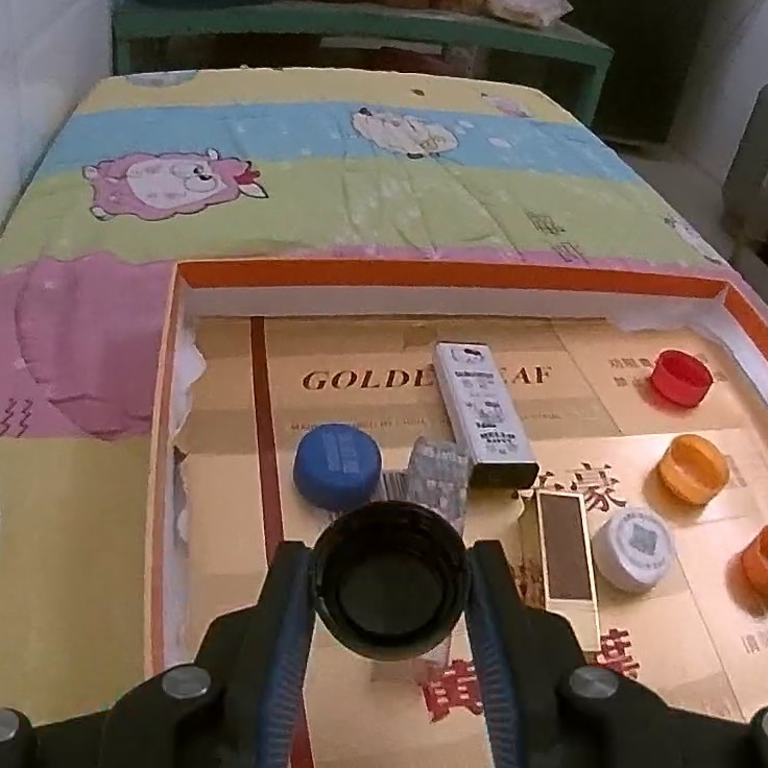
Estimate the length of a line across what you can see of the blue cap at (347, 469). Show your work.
Real size ≈ 3.0 cm
Endpoints: (292, 469), (381, 469)
Apparent size = 381 - 292 = 89 px
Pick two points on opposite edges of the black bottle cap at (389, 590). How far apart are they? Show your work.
Real size ≈ 3.2 cm
Endpoints: (389, 500), (389, 661)
Apparent size = 661 - 500 = 161 px
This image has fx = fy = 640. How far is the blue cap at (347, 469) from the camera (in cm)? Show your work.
Depth = focal length * real size / apparent size = 640 * 3.0 / 89 = 21.6 cm
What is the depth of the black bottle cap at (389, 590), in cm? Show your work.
Depth = focal length * real size / apparent size = 640 * 3.2 / 161 = 12.7 cm
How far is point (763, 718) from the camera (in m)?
0.065
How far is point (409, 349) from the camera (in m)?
0.288
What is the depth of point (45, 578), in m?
0.182
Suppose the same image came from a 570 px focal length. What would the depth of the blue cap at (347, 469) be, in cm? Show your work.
Depth = focal length * real size / apparent size = 570 * 3.0 / 89 = 19.2 cm
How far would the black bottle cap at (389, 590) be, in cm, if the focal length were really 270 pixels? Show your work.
Depth = focal length * real size / apparent size = 270 * 3.2 / 161 = 5.4 cm
